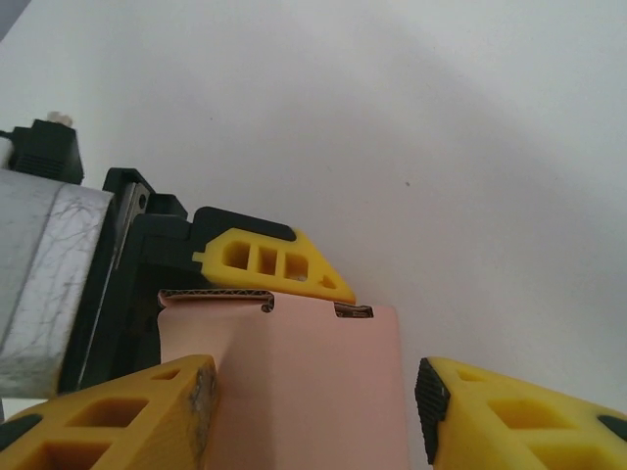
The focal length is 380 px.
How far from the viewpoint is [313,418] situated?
10.9 centimetres

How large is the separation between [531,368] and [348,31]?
20.0 centimetres

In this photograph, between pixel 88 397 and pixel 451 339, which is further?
pixel 451 339

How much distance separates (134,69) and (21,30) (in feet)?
0.812

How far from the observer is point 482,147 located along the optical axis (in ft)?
0.576

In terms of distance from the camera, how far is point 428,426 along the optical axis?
9.4cm

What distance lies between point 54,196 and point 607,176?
192 millimetres

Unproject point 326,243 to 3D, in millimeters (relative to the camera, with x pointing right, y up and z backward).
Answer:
(6, -5, -202)

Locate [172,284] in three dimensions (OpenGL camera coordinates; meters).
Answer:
(-0.047, -0.017, -0.126)

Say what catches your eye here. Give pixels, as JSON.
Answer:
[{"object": "paper box", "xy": [304, 348]}]

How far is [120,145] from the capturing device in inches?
12.00

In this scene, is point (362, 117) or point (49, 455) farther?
point (362, 117)

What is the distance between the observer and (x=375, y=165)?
199 millimetres

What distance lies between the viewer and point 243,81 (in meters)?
0.256

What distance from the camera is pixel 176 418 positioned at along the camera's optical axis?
0.075m

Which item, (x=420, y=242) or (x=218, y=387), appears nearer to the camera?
(x=218, y=387)

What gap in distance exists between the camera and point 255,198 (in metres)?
0.230

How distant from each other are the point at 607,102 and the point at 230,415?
18.5 centimetres
